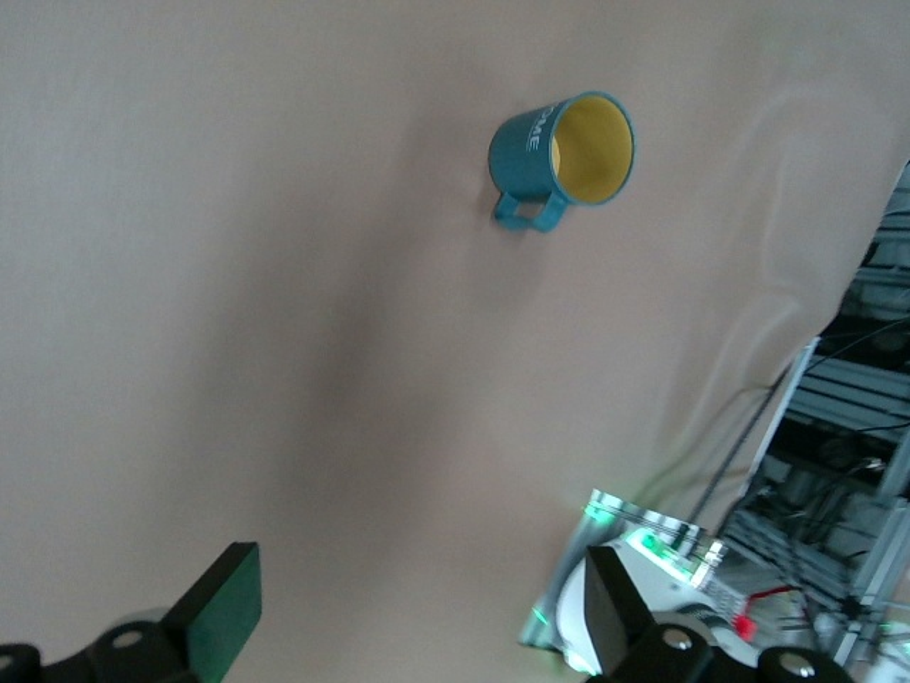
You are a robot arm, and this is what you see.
- how long is the cup at pixel [573, 171] actually, not in the image
Measure in mm.
- 111 mm
- Determine the physical width of the cup at pixel [573, 171]. Measure in mm.
- 75 mm
- What's the camera depth reading for the cup at pixel [573, 171] (mm)?
- 465 mm
